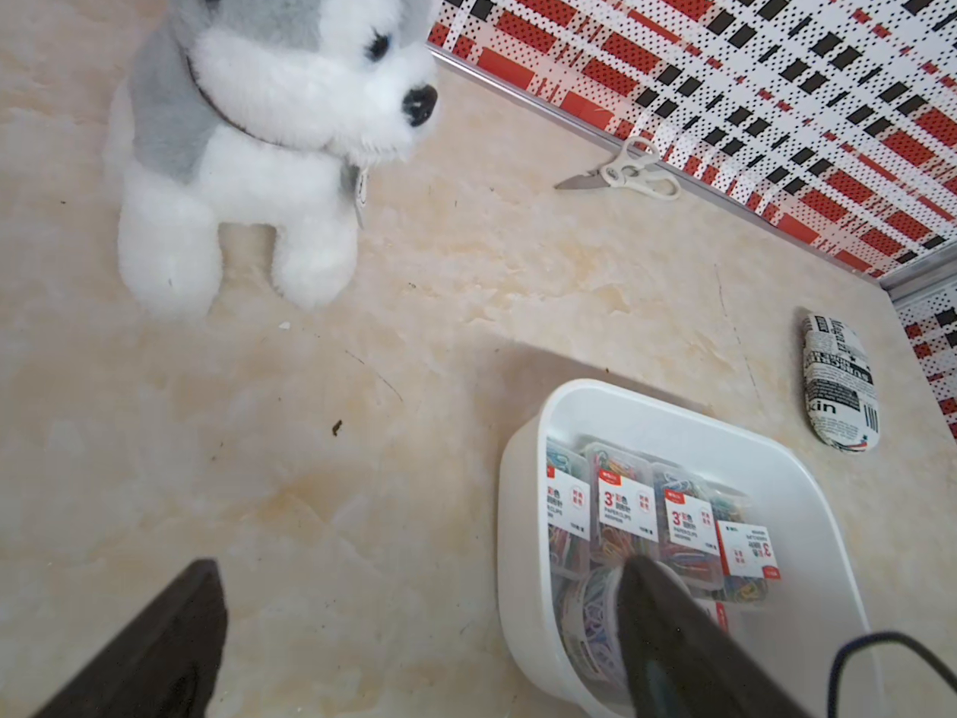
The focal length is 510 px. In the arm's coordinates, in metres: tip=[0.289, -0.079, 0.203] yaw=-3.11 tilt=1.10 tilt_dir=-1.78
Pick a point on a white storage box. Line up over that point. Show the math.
White storage box: pixel (793, 633)
Going straight down, the gripper lands at: (246, 627)
Gap right in the picture: about 0.359 m
Gap up in the picture: about -0.001 m
Picture right, in the arm's axes = (cos(yaw), sin(yaw)) = (cos(-3.11), sin(-3.11)) = (-1.000, -0.032)
Picture up, in the arm's axes = (-sin(yaw), cos(yaw)) = (0.032, -1.000)
Move = gap right * picture right + gap up * picture up = 0.359 * (-1.000, -0.032) + (-0.001) * (0.032, -1.000) = (-0.359, -0.010) m
New position = tip + move = (0.289, -0.079) + (-0.359, -0.010) = (-0.070, -0.089) m
Distance to move = sqrt((-0.359)^2 + (-0.010)^2) = 0.359 m
Already lined up (within 0.02 m)? 0.359 >= 0.02, so no
